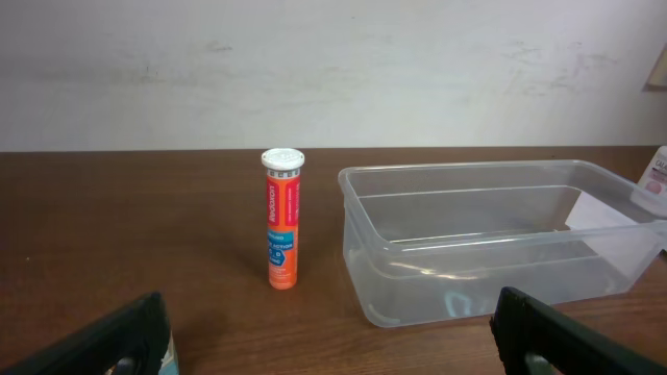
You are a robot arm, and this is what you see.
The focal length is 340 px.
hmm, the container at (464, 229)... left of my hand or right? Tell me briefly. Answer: Pretty sure it's right.
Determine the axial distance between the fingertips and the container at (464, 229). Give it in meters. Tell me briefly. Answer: Approximately 0.281 metres.
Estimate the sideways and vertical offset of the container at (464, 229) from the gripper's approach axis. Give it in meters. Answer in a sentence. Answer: The gripper should go 0.160 metres to the right and 0.157 metres down.
